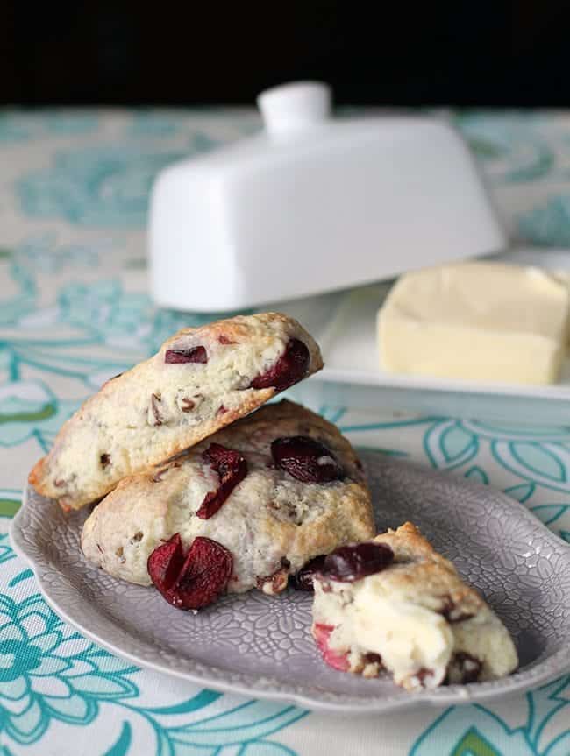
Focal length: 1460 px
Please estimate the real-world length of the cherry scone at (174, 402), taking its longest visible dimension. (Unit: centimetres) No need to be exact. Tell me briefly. 9 centimetres.
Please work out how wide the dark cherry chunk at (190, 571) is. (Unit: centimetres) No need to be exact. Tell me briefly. I'd estimate 2 centimetres.
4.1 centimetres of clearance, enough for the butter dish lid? no
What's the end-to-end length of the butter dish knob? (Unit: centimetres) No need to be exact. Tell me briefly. Roughly 3 centimetres at its longest.
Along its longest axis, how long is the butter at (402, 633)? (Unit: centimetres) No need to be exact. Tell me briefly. It's 3 centimetres long.
